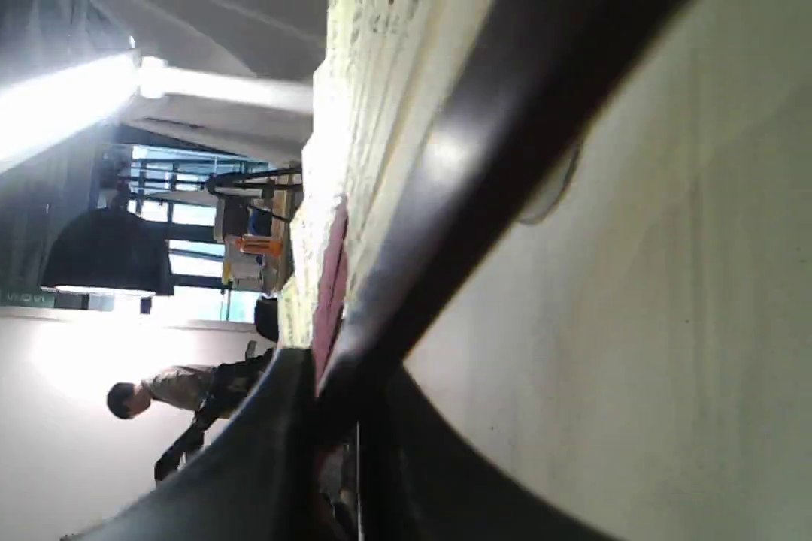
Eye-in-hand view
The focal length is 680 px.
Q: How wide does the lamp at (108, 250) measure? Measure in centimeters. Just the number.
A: 63.2
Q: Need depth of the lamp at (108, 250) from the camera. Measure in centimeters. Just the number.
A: 373.3
